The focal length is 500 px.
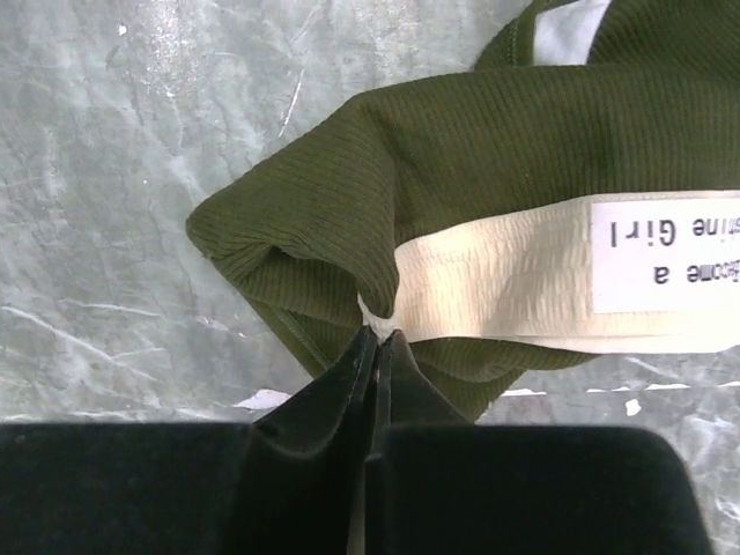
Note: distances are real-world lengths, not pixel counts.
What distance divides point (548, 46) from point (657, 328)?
0.084 metres

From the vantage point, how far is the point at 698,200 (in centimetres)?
12.1

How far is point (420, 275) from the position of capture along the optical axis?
0.145 metres

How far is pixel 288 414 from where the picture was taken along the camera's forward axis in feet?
0.275

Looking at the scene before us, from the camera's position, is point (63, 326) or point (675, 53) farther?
point (63, 326)

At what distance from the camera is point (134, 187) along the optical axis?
0.162 meters

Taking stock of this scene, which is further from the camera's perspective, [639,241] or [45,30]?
[45,30]

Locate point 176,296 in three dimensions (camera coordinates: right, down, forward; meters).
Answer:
(-0.065, 0.006, 0.173)

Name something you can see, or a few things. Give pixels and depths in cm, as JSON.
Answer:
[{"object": "cream waistband", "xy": [618, 272], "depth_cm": 12.2}]

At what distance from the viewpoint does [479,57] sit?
151 millimetres

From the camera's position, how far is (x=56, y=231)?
6.52 inches

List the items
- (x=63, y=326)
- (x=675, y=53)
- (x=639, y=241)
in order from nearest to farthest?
(x=639, y=241), (x=675, y=53), (x=63, y=326)

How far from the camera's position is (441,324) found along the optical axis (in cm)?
14.8

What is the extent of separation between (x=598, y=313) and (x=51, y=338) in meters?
0.175

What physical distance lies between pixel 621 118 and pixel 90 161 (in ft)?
0.504

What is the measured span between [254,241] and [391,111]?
51mm

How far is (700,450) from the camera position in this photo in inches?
7.84

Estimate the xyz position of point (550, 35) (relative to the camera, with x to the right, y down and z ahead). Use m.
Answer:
(0.052, -0.069, 0.139)
